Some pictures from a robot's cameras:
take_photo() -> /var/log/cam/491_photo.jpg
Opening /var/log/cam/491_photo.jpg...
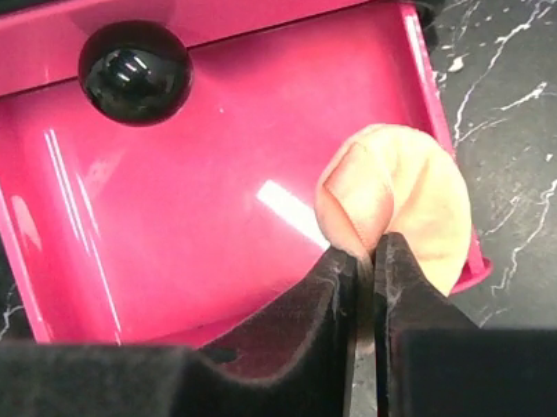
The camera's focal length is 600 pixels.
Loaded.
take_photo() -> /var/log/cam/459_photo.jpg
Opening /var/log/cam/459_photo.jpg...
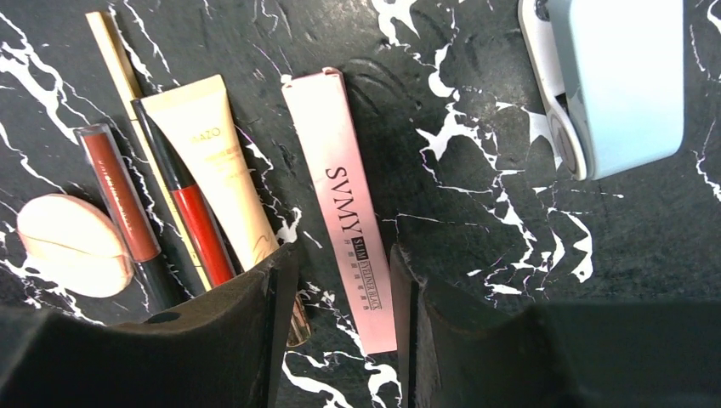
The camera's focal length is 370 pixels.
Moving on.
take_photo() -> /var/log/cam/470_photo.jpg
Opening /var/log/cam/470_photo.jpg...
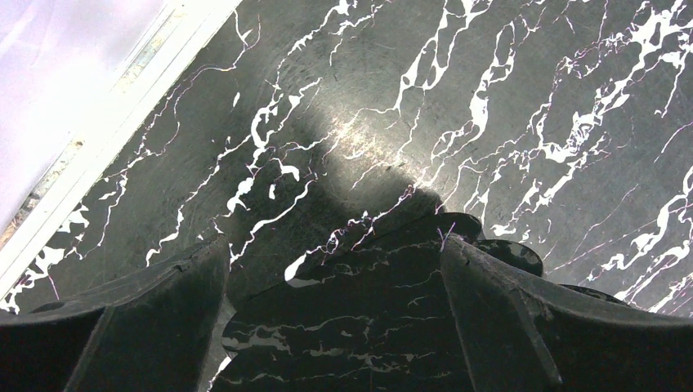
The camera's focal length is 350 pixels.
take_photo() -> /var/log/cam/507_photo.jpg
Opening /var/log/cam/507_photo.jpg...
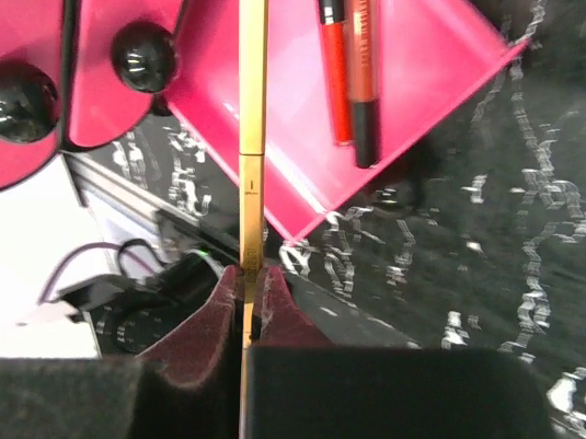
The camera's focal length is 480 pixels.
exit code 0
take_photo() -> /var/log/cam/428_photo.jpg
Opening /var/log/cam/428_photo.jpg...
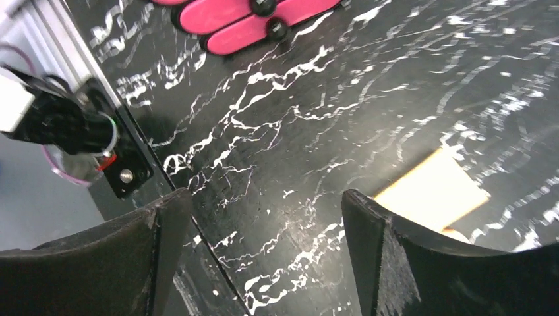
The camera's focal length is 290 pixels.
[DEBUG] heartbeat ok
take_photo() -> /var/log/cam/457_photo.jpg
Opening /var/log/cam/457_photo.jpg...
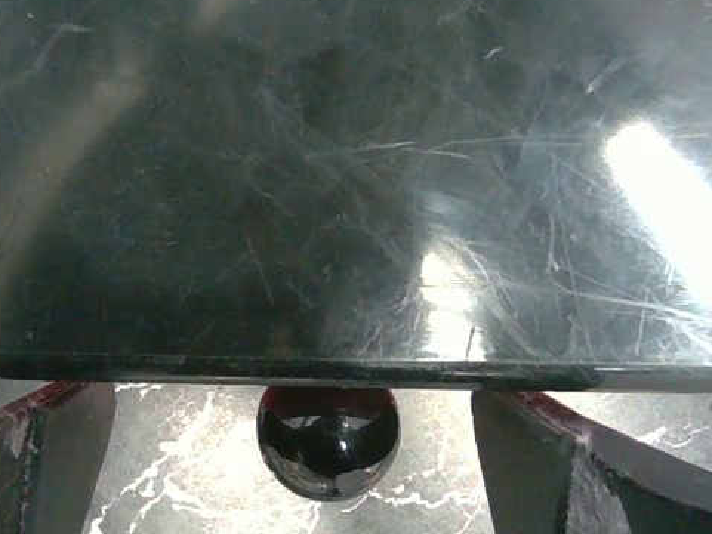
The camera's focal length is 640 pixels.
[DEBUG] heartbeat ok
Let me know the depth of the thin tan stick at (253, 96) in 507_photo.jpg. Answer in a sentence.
The thin tan stick at (253, 96) in 507_photo.jpg sits 11.4 centimeters from the camera.
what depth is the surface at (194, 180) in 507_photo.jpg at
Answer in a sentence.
Looking through the camera, the surface at (194, 180) in 507_photo.jpg is about 42.5 centimeters away.
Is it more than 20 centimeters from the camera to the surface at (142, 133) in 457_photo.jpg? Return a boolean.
false
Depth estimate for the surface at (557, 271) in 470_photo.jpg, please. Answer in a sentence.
Measured from the camera, the surface at (557, 271) in 470_photo.jpg is 32.2 centimeters away.
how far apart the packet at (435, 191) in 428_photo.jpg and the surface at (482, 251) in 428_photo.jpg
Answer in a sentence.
Taking depth into account, the packet at (435, 191) in 428_photo.jpg and the surface at (482, 251) in 428_photo.jpg are 25.5 centimeters apart.
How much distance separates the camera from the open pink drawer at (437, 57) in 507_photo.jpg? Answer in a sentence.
Along the camera's viewing axis, the open pink drawer at (437, 57) in 507_photo.jpg is 21.5 centimeters out.
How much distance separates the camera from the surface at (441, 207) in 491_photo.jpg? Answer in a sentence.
Along the camera's viewing axis, the surface at (441, 207) in 491_photo.jpg is 13.8 centimeters out.
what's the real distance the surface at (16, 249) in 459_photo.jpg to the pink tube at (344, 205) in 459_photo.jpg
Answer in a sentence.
A straight line from the surface at (16, 249) in 459_photo.jpg to the pink tube at (344, 205) in 459_photo.jpg would be 20.3 centimeters long.
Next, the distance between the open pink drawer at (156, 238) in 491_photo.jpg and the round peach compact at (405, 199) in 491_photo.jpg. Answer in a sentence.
The Euclidean distance from the open pink drawer at (156, 238) in 491_photo.jpg to the round peach compact at (405, 199) in 491_photo.jpg measures 15.8 centimeters.
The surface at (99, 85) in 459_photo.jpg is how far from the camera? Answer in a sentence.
The z-distance from the camera to the surface at (99, 85) in 459_photo.jpg is 15.4 centimeters.
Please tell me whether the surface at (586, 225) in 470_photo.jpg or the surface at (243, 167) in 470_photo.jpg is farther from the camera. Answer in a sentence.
Between the surface at (243, 167) in 470_photo.jpg and the surface at (586, 225) in 470_photo.jpg, the one that lies farther from the camera is the surface at (586, 225) in 470_photo.jpg.
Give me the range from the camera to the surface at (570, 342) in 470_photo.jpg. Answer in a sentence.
The surface at (570, 342) in 470_photo.jpg appears at a camera distance of 7.3 centimeters.
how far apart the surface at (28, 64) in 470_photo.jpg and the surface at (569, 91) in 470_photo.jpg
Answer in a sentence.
The segment joining the surface at (28, 64) in 470_photo.jpg and the surface at (569, 91) in 470_photo.jpg has a length of 38.1 centimeters.
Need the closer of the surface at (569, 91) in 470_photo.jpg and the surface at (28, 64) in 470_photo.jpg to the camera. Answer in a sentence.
Comparing how far the surface at (569, 91) in 470_photo.jpg and the surface at (28, 64) in 470_photo.jpg are from the camera, the nearer is the surface at (28, 64) in 470_photo.jpg.
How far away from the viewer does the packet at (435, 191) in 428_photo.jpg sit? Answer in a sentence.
The camera sees the packet at (435, 191) in 428_photo.jpg at a depth of 29.4 centimeters.
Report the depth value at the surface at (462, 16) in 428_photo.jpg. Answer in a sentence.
The surface at (462, 16) in 428_photo.jpg appears at a camera distance of 32.7 centimeters.
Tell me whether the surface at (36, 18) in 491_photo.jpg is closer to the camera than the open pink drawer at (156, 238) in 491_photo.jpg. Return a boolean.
true
